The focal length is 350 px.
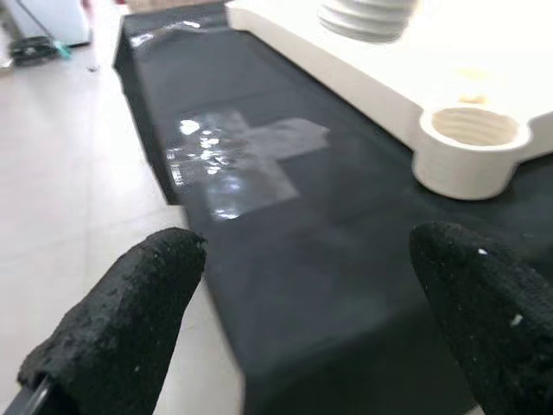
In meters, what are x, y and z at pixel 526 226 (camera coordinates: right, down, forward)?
(0.145, 0.010, 0.204)

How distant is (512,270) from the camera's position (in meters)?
0.07

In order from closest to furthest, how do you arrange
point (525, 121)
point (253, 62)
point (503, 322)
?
point (503, 322)
point (525, 121)
point (253, 62)

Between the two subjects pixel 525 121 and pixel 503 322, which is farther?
pixel 525 121

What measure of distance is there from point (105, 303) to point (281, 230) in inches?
6.29

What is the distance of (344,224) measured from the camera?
219mm

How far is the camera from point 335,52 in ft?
1.24

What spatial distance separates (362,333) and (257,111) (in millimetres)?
259

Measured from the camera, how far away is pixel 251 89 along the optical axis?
40.9 centimetres

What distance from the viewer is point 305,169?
27.0 cm

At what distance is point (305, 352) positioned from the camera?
6.30 inches

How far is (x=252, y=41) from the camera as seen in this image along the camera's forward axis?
22.60 inches

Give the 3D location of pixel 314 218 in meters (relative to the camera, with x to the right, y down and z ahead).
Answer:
(0.022, 0.005, 0.226)

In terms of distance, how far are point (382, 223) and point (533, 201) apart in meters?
0.10

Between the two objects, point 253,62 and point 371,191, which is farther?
point 253,62

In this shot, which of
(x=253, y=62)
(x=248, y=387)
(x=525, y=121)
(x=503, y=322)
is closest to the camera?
(x=503, y=322)

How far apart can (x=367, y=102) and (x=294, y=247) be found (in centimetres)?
18.3

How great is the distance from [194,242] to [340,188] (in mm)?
167

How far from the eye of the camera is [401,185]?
246 millimetres

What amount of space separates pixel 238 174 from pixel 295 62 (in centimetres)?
25.8

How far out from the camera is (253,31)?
58.3 centimetres

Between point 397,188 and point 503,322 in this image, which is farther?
point 397,188

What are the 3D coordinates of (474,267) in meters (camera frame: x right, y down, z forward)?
(0.041, 0.012, 0.073)
